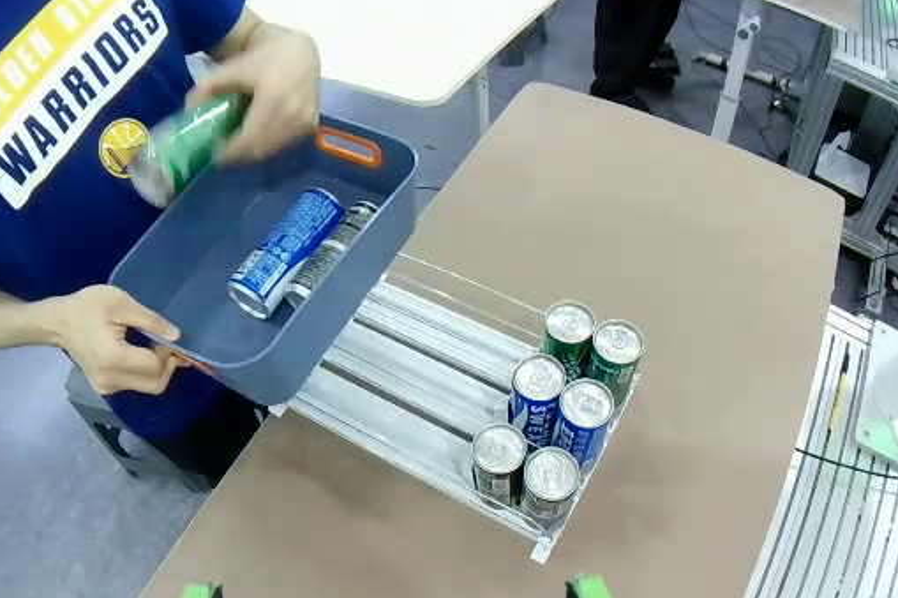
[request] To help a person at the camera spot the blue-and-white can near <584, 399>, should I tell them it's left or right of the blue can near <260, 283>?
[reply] Right
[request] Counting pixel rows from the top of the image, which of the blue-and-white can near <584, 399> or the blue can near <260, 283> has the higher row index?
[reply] The blue-and-white can
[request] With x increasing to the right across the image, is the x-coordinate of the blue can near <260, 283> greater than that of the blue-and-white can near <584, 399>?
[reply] No
